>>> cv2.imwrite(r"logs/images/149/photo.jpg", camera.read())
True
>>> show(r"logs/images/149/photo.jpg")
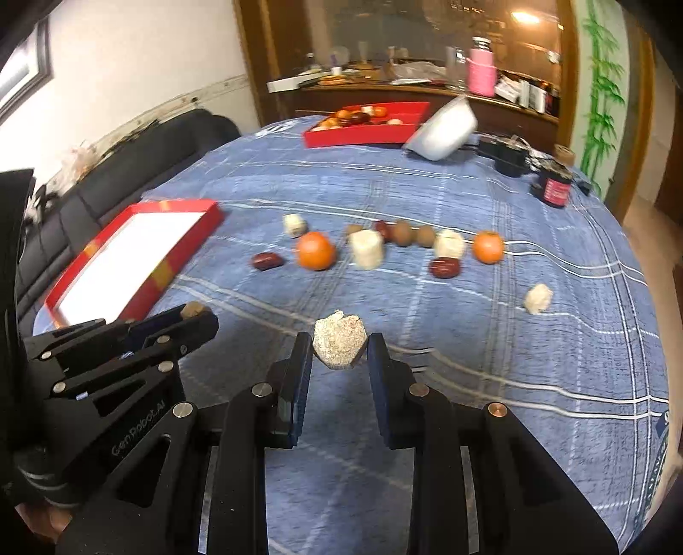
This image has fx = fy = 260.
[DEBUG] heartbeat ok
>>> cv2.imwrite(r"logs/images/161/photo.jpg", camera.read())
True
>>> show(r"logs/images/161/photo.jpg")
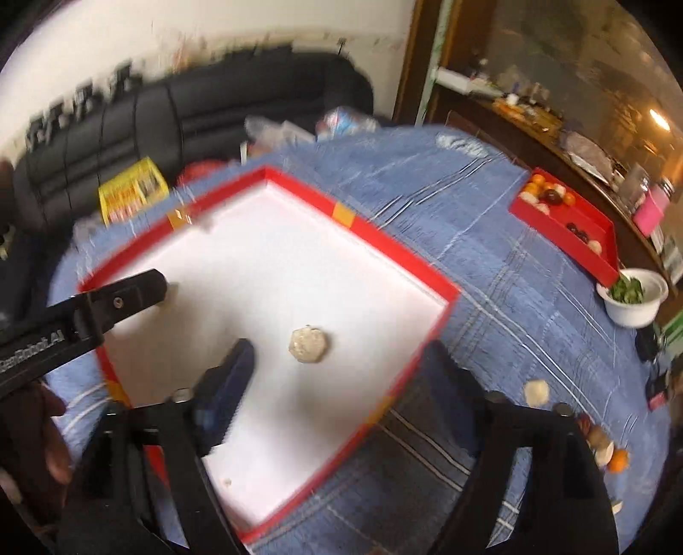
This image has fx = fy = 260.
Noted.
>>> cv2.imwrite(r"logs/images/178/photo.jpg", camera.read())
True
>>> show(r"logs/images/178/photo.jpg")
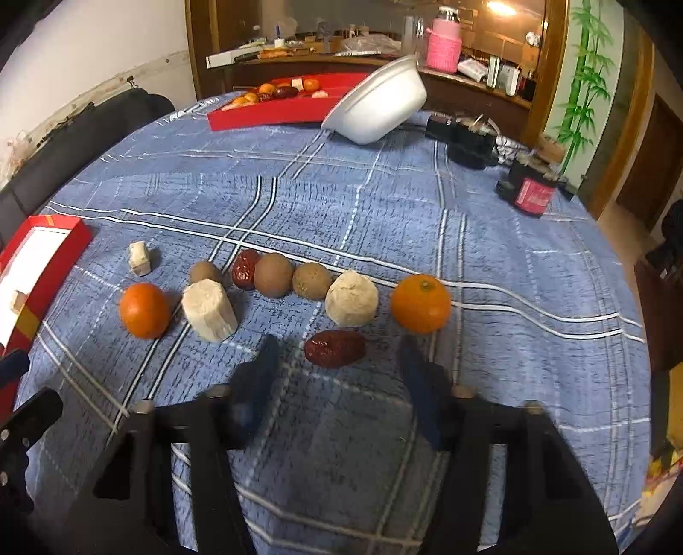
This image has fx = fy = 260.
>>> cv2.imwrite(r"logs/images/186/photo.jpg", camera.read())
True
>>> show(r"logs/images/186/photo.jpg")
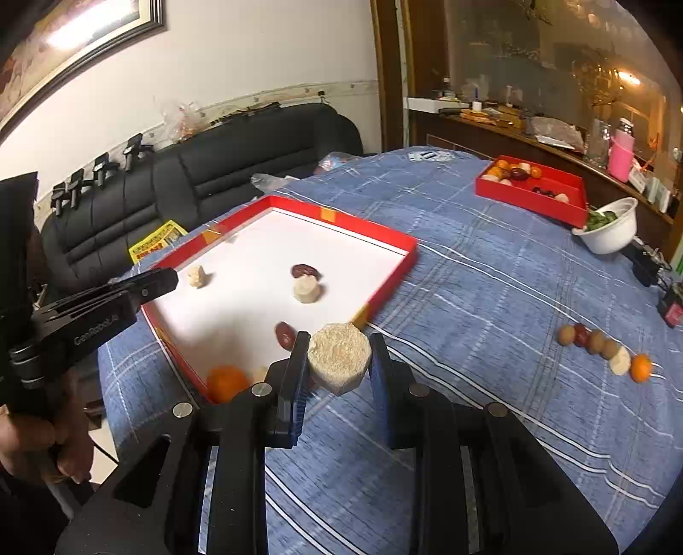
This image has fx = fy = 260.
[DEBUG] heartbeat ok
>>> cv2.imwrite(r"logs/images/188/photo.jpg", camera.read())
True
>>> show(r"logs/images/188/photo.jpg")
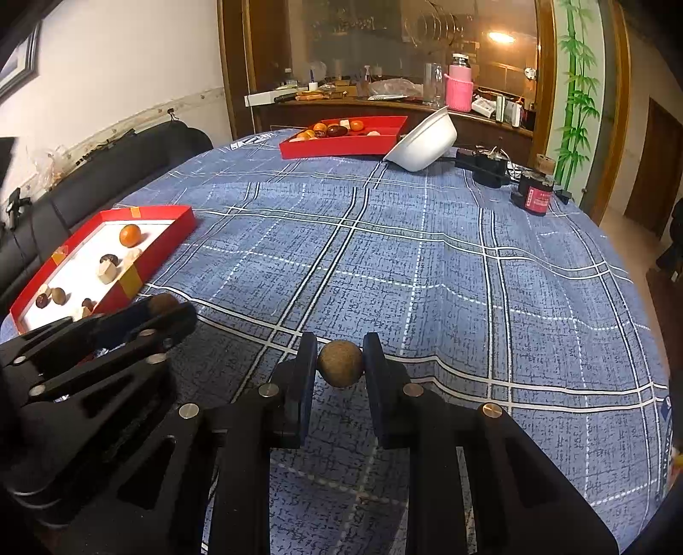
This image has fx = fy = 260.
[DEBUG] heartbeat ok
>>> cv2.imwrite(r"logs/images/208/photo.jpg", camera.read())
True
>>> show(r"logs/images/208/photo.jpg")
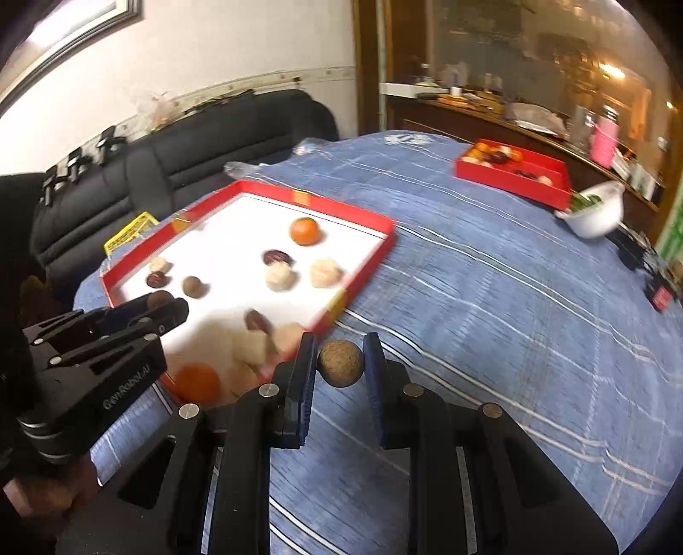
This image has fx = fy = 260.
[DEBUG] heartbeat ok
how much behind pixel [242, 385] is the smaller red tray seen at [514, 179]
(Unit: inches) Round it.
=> 8 inches
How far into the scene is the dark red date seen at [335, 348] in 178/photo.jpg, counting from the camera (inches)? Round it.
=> 5 inches
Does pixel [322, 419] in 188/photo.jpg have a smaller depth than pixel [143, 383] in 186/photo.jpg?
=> yes
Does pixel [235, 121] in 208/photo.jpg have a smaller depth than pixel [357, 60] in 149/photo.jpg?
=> no
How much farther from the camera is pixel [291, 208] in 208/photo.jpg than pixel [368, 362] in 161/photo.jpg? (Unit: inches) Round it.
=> 6 inches
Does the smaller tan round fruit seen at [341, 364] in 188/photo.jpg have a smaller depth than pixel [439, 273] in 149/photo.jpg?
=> yes
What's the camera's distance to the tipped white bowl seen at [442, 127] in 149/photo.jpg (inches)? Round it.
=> 12 inches
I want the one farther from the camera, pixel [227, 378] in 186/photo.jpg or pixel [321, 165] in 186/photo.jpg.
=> pixel [321, 165] in 186/photo.jpg
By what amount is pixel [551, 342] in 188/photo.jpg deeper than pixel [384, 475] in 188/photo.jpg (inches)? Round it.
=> 2 inches
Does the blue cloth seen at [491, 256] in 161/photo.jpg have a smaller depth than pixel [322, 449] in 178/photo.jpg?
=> no
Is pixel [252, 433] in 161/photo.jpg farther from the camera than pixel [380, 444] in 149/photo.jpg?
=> yes
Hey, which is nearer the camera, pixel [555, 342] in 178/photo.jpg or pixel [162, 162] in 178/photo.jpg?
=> pixel [555, 342] in 178/photo.jpg
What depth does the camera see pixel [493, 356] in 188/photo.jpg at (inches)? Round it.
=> 6 inches
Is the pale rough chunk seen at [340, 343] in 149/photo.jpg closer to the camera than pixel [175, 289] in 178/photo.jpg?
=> yes
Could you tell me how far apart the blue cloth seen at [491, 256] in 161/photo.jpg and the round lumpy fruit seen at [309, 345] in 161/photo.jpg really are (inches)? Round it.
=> 9 inches
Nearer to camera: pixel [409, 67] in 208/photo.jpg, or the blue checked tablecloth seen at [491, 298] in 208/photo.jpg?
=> the blue checked tablecloth seen at [491, 298] in 208/photo.jpg
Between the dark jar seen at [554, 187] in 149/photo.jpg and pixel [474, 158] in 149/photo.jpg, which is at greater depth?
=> pixel [474, 158] in 149/photo.jpg
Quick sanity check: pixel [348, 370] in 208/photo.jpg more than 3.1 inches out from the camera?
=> yes
